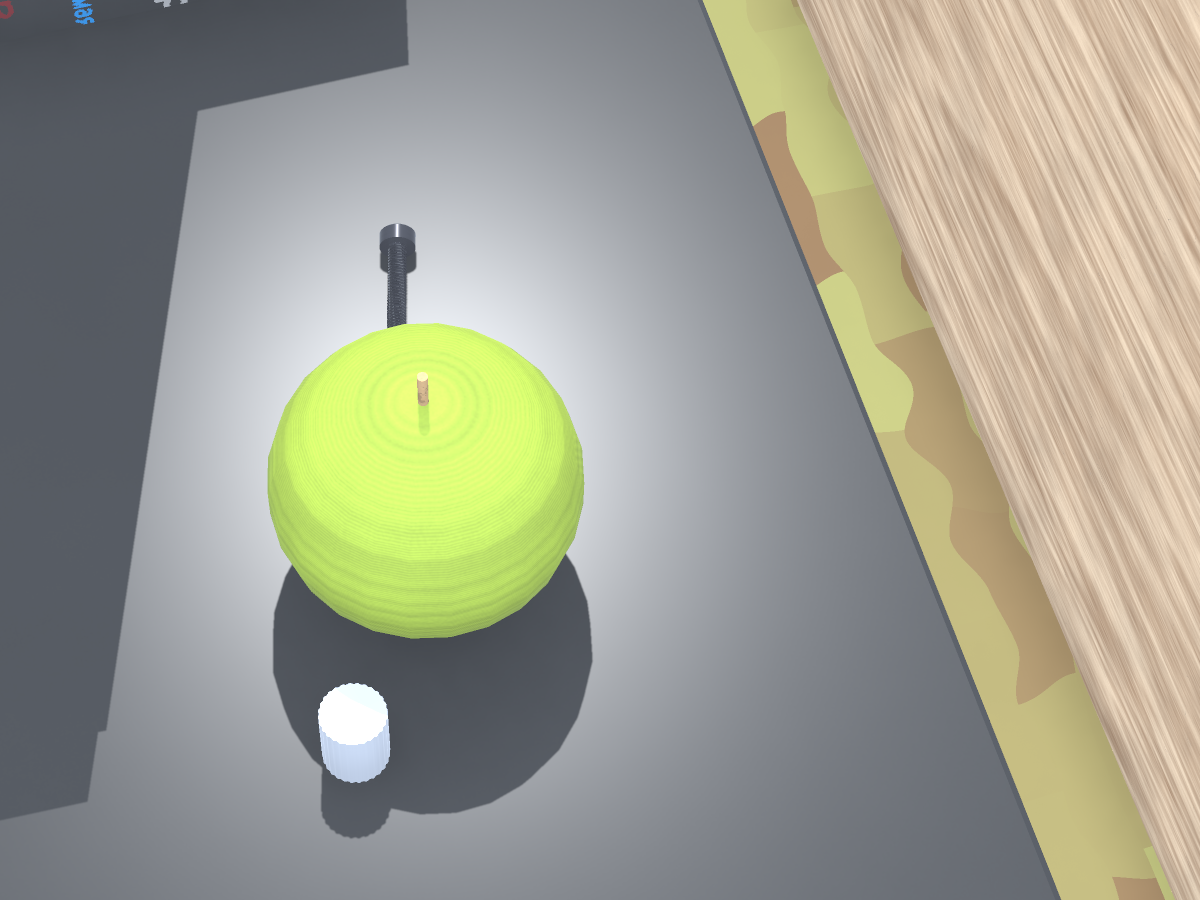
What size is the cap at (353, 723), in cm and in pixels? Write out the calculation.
Actual size ≈ 2.4 cm
Edge pixels: (350, 683), (358, 782)
Size in the image = √((358 - 350)² + (782 - 683)²) = 99 px
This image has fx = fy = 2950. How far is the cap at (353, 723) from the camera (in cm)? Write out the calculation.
Depth = focal length · actual size / size in the image = 2950 · 2.4 / 99 = 71.5 cm
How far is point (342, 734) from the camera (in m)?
0.68
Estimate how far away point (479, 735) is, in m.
0.70
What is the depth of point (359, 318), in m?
0.77
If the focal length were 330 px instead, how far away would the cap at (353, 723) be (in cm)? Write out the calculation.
Depth = focal length · actual size / size in the image = 330 · 2.4 / 99 = 8.0 cm
